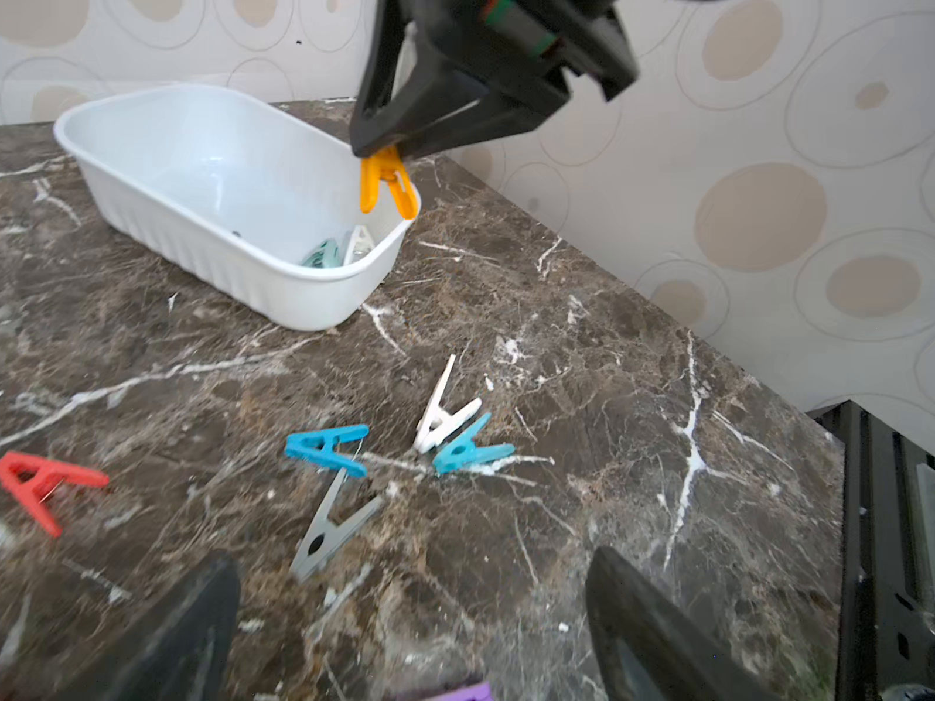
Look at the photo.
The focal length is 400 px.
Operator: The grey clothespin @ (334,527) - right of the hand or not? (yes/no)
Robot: no
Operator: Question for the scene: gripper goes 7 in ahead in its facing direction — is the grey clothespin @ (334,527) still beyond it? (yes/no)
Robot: no
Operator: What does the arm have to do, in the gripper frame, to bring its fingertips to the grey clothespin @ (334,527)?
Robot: 1.5 in to the left / 3.2 in down / 3.1 in forward
